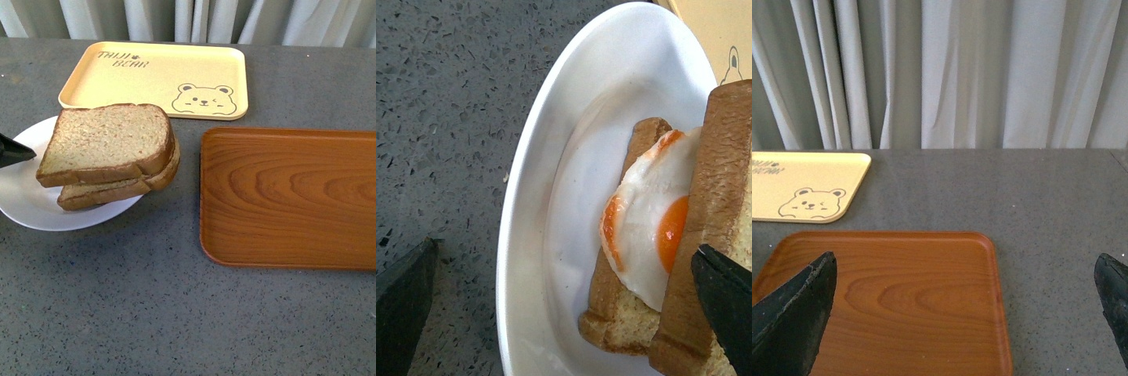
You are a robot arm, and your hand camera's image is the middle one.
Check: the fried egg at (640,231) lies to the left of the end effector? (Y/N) N.
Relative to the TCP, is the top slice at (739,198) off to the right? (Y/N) Y.
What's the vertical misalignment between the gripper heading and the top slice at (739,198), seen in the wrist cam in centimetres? It's 0.8cm up.
